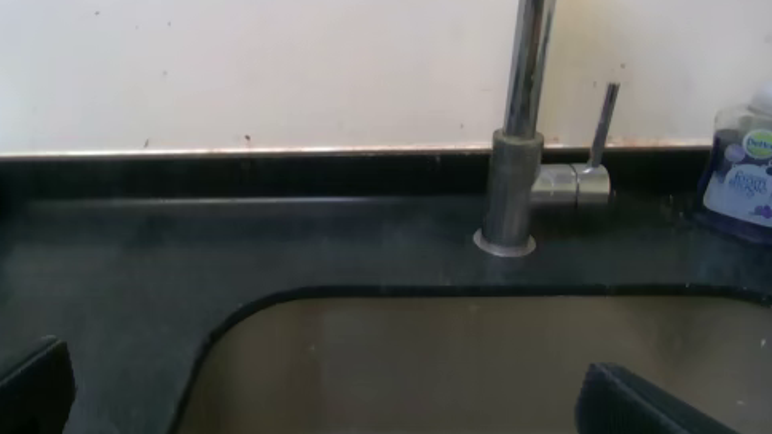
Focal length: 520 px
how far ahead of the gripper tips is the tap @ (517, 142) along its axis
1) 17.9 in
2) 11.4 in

2

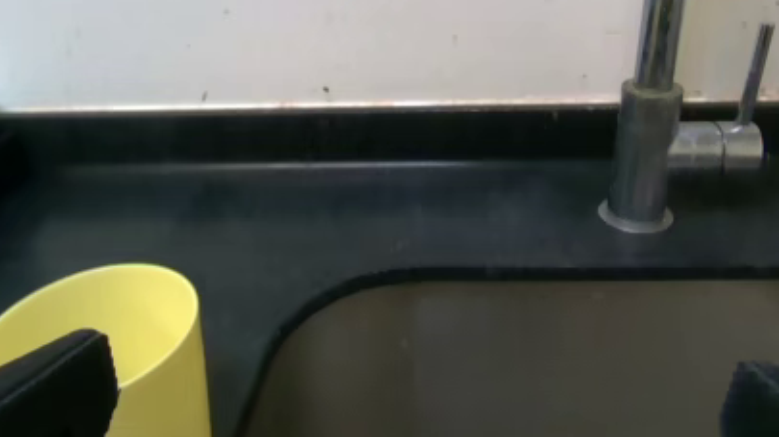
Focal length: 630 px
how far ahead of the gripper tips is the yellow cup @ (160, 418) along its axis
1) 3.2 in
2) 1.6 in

1

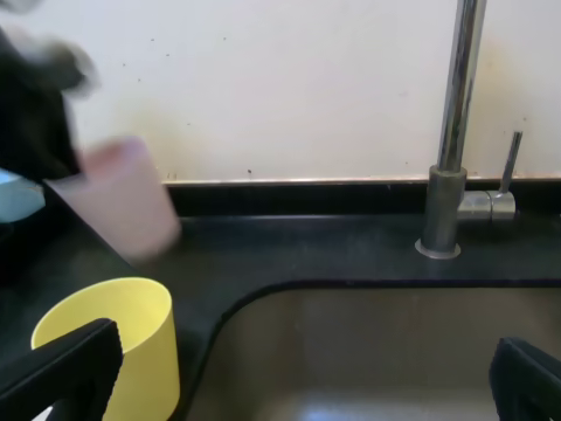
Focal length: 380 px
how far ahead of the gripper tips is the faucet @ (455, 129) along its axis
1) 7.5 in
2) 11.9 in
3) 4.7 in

2

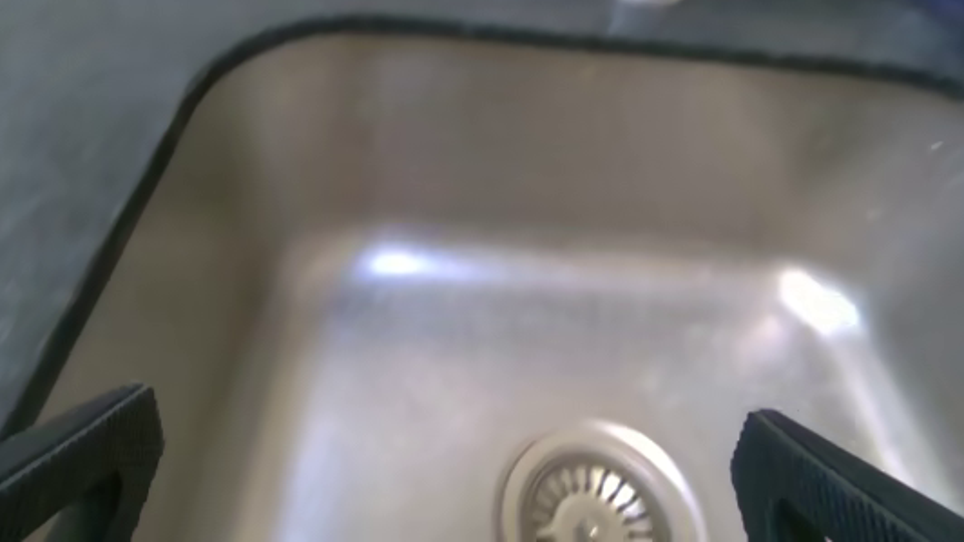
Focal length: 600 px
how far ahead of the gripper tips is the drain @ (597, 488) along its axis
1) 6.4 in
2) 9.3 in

1

